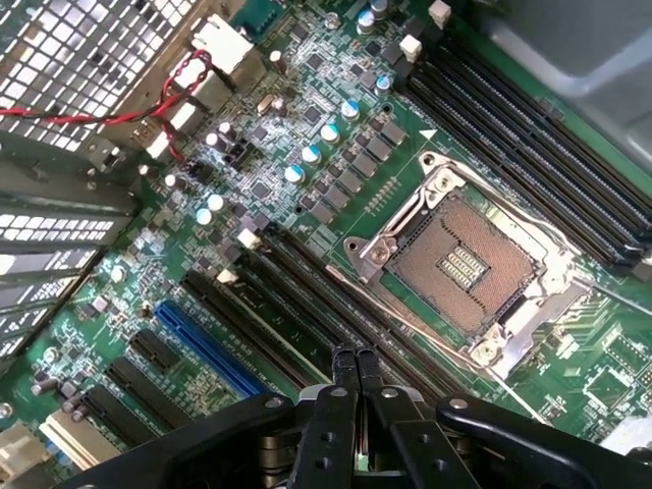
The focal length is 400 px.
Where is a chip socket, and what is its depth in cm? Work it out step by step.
Location: (458, 262)
Endpoints: (417, 227), (509, 305)
Size in the image = √((509 − 417)² + (305 − 227)²) = 121 px
Real size ≈ 5.8 cm
Distance = focal length × real size ÷ size in the image = 400 × 5.8 ÷ 121 = 19.2 cm
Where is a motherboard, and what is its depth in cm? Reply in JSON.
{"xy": [338, 206], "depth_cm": 19.4}
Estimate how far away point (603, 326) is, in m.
0.19
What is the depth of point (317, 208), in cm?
19.4
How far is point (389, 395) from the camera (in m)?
0.11
